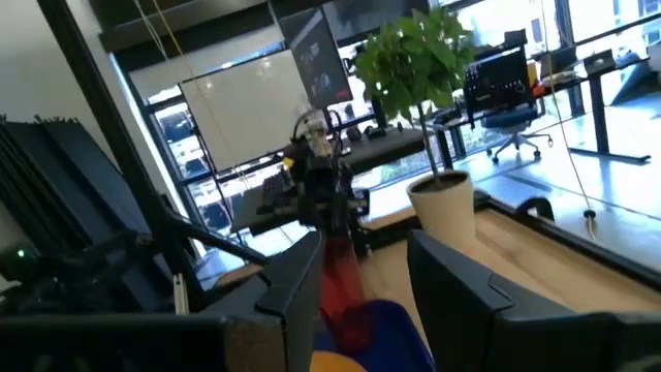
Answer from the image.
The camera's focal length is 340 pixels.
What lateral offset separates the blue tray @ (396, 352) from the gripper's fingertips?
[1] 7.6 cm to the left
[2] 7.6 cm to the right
[2] 7.6 cm to the right
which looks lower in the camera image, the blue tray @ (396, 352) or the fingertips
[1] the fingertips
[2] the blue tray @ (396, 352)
[2] the blue tray @ (396, 352)
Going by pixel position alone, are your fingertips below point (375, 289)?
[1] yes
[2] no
[2] no
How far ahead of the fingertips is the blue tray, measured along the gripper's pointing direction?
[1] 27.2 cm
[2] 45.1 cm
[1] 27.2 cm
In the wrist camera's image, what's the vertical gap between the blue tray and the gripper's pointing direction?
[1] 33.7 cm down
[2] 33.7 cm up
[1] 33.7 cm down
